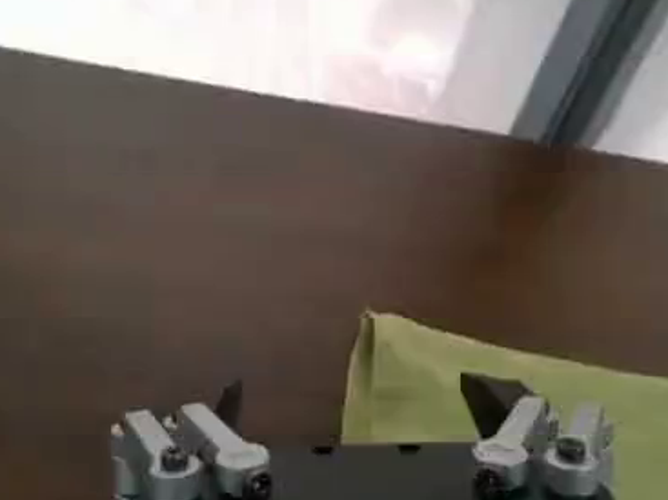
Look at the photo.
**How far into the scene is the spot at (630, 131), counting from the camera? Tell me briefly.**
It's roughly 67.4 cm from the lens.

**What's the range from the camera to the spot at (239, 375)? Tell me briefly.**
25.9 cm from the camera.

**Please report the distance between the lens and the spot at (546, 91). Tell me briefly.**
Approximately 63.0 cm.

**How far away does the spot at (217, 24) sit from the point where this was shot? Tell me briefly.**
55.3 cm from the camera.

